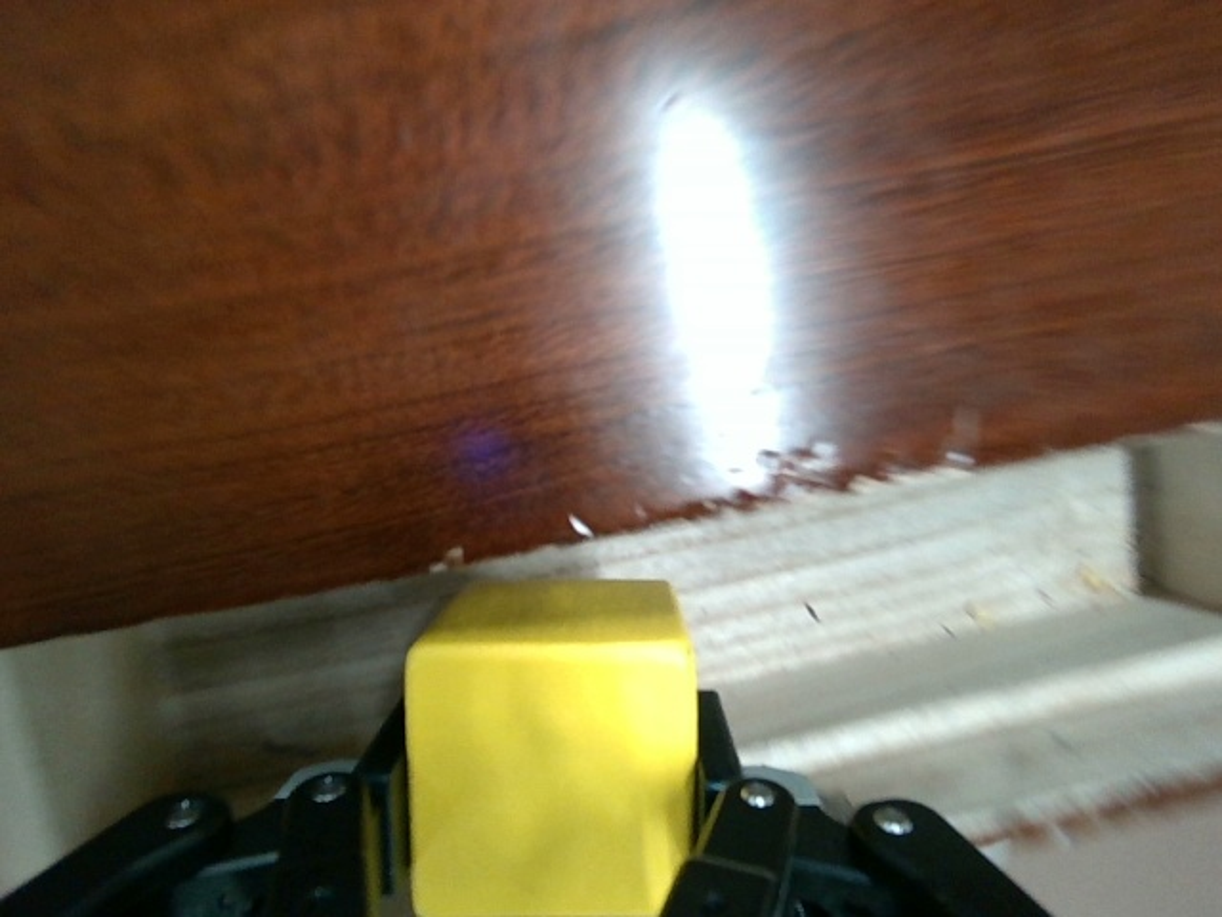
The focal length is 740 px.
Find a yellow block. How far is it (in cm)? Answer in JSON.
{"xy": [548, 688], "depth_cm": 12.8}
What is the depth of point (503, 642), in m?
0.131
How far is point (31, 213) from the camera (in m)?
0.108
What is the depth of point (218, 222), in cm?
11.1
